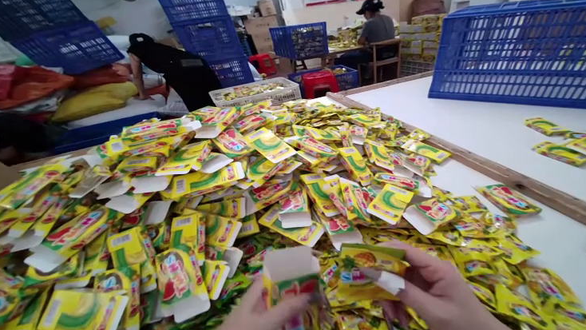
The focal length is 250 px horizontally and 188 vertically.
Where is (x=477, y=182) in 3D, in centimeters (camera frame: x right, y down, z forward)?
(43.3, 5.2, 55.9)

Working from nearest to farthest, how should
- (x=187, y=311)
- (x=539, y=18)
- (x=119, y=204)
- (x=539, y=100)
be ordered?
(x=187, y=311), (x=119, y=204), (x=539, y=18), (x=539, y=100)

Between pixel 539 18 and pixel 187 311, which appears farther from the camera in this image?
pixel 539 18

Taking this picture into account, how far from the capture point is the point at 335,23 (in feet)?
13.18

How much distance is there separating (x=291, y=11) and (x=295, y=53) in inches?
83.61

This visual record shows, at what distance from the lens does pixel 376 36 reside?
2362 mm

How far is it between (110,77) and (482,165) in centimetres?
338.0

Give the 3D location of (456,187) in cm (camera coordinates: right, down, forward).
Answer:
(38.2, 6.8, 56.4)

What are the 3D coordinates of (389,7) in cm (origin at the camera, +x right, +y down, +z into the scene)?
(190.5, -408.1, 433.9)

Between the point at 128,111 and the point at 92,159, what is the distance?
207.3cm

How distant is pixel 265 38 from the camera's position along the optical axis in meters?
4.36

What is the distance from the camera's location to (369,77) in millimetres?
3052

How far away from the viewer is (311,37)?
250.8cm

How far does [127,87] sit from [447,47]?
9.422 ft

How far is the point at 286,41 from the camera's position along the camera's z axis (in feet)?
8.33

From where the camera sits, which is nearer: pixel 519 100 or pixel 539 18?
pixel 539 18

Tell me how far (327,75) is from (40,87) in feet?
7.90

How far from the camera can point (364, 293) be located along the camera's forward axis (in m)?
0.25

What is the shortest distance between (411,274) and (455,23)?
108.2cm

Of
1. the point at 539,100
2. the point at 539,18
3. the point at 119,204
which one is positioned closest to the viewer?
the point at 119,204

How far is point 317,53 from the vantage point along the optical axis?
2.70 meters

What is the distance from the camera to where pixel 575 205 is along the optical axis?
458 mm

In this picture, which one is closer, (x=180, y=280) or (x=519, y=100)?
(x=180, y=280)
